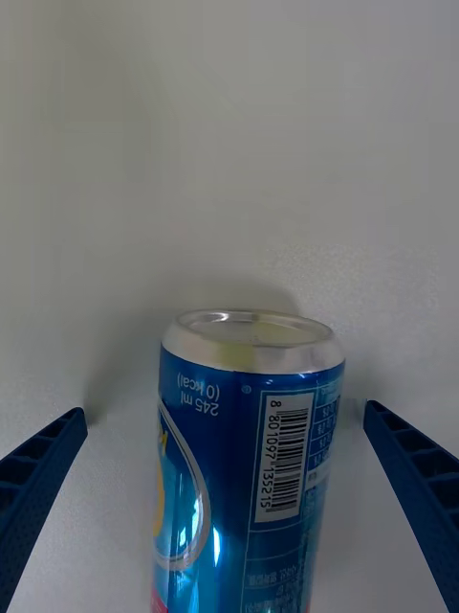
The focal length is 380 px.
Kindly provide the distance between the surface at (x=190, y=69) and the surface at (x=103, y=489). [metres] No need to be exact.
0.15 m or so.
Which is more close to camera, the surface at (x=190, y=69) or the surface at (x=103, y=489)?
The surface at (x=190, y=69) is closer to the camera.
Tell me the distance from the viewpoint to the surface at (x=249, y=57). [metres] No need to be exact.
Approximately 0.12 m.
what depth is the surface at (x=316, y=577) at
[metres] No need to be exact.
Roughly 0.15 m.
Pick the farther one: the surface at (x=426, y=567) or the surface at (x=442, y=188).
Looks like the surface at (x=426, y=567).
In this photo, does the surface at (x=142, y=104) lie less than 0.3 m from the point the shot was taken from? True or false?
True.
